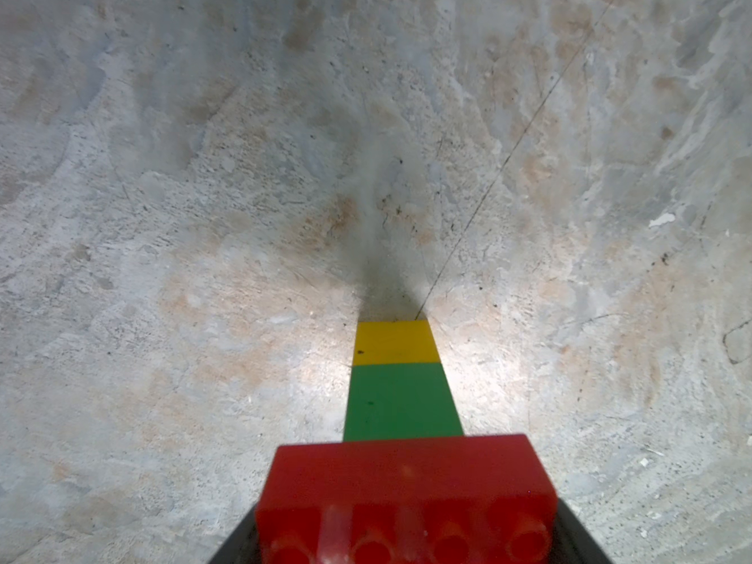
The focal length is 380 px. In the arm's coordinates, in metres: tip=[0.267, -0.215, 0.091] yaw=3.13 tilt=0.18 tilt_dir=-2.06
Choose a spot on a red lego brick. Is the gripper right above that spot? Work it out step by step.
Red lego brick: at (398, 525)
Spot straight below the gripper: (408, 514)
Offset right in the picture ≈ -0.003 m
Offset up in the picture ≈ 0.009 m (measured in the arm's xy plane; from this camera angle, the point appears below the landing spot)
Picture right, in the arm's axes = (cos(yaw), sin(yaw)) = (cos(3.13), sin(3.13)) = (-1.000, 0.012)
Picture up, in the arm's axes = (-sin(yaw), cos(yaw)) = (-0.012, -1.000)
Move = offset right × picture right + offset up × picture up = -0.003 × (-1.000, 0.012) + 0.009 × (-0.012, -1.000) = (0.003, -0.009) m
Target = tip + move = (0.267, -0.215) + (0.003, -0.009) = (0.270, -0.224) m
Length of the move = √(0.003² + (-0.009)²) = 0.009 m
Lined up (within 0.02 m)? 0.009 < 0.02, so yes
